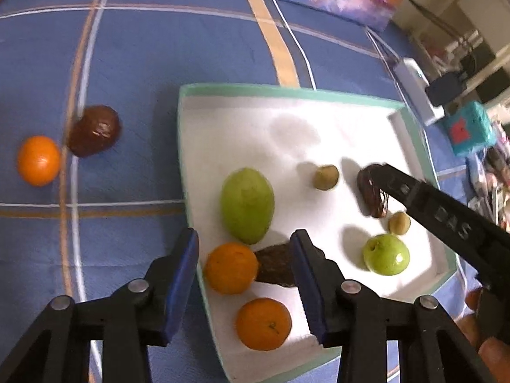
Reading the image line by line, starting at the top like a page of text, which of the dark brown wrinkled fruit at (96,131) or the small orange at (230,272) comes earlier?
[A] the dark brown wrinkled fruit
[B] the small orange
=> A
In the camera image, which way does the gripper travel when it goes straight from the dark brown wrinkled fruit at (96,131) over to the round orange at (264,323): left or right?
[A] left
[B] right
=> B
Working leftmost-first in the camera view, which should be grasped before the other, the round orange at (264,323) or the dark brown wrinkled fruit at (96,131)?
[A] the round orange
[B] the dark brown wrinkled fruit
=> B
